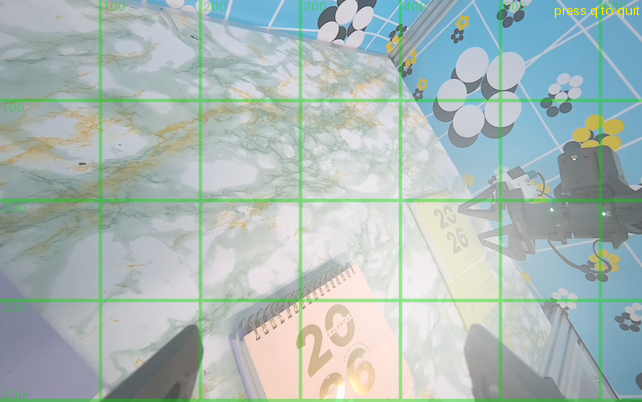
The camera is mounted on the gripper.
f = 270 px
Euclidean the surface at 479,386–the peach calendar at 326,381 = 208mm
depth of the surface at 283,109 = 419mm
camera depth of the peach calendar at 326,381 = 263mm
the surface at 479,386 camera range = 88mm
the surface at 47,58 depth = 269mm
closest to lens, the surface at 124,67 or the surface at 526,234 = the surface at 124,67
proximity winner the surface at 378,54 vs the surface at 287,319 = the surface at 287,319
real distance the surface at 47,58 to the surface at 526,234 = 658mm
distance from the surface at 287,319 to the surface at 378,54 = 670mm
